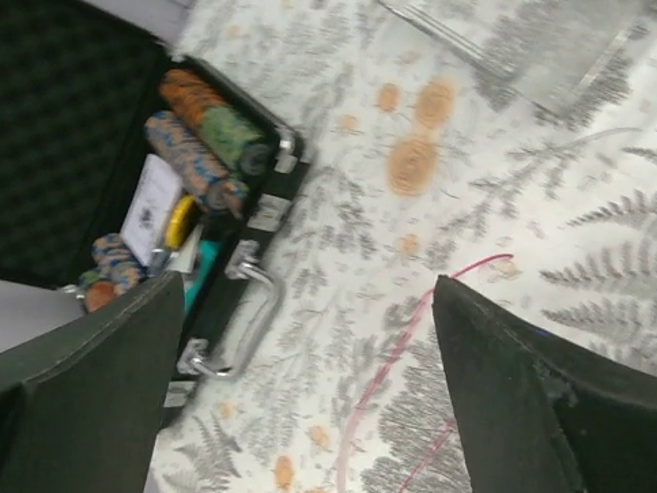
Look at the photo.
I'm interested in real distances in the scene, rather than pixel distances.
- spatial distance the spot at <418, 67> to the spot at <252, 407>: 282 mm.
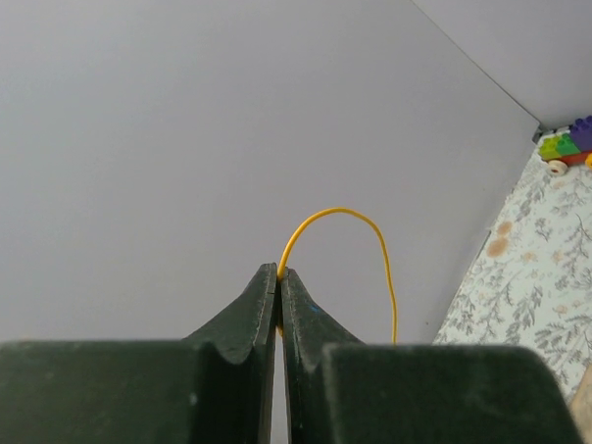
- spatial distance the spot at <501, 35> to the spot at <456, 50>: 78 mm.
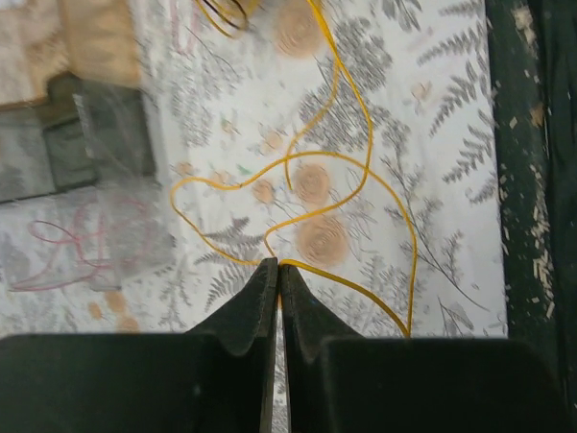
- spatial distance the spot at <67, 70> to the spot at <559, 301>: 350 mm.
